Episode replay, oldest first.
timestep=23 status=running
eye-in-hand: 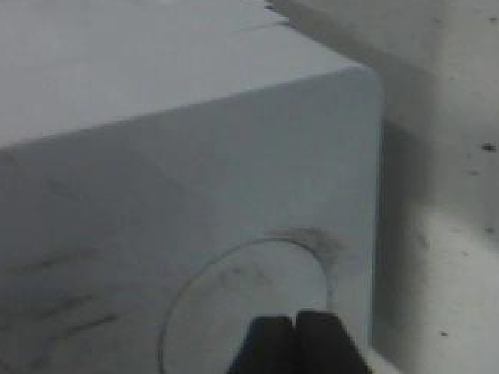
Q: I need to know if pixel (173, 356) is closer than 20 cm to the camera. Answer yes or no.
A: yes
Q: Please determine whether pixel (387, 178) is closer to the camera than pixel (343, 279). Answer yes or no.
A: no
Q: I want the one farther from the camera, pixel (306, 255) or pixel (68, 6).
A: Pixel (68, 6) is the farther one.
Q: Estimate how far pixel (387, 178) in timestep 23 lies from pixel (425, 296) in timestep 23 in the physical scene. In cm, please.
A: Roughly 2.8 cm.
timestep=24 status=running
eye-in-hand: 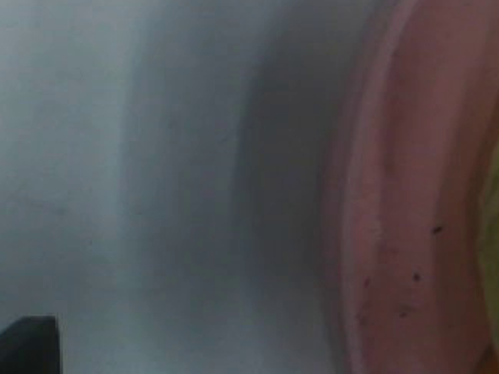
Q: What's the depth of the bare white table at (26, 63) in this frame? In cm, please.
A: I'd estimate 16.0 cm.
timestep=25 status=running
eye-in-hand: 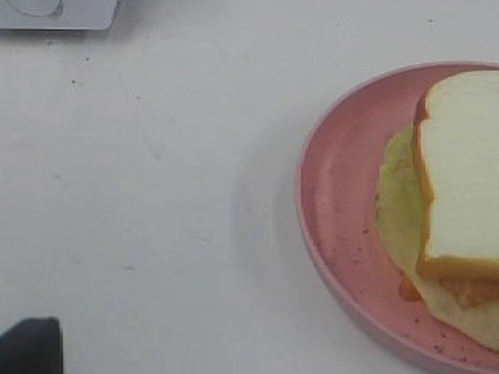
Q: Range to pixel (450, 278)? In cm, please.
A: Roughly 37.3 cm.
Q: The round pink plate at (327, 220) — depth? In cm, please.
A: It's roughly 42.3 cm from the lens.
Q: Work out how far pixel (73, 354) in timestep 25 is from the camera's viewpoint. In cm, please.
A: 38.9 cm.
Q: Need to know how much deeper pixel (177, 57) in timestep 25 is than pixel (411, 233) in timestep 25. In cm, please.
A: by 13.4 cm
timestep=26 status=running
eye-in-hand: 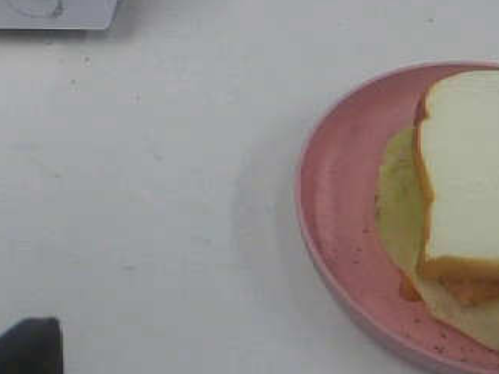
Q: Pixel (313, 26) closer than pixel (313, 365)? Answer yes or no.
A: no
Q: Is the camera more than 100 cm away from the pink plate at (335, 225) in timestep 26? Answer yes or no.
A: no
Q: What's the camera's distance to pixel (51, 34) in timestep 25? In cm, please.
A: The depth is 54.8 cm.
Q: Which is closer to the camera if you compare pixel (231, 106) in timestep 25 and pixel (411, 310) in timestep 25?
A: Pixel (411, 310) in timestep 25 is nearer the lens.
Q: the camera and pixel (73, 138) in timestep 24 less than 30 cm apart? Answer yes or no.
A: yes
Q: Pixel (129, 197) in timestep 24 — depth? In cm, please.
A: Approximately 16.9 cm.
